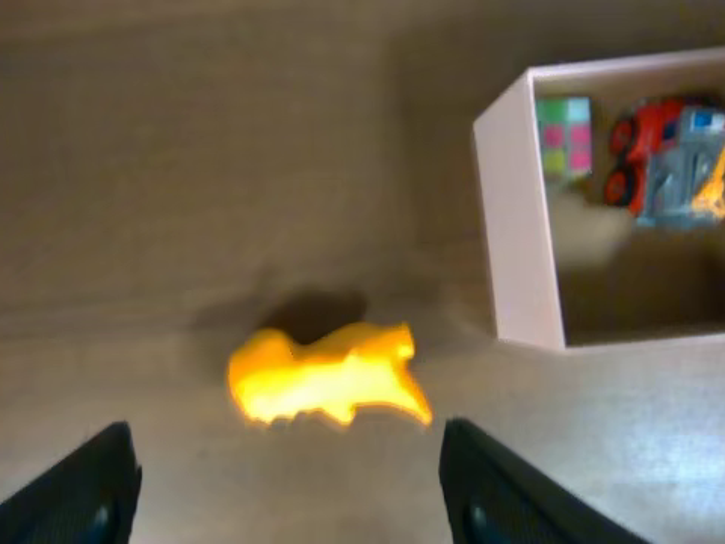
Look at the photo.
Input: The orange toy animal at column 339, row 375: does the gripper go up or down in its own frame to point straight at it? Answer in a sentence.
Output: To aim directly at the orange toy animal at column 339, row 375, the end effector must shift, in its own frame, down.
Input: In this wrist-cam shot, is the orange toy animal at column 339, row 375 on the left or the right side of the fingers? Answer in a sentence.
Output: The lateral correction needed for the orange toy animal at column 339, row 375 is to the right.
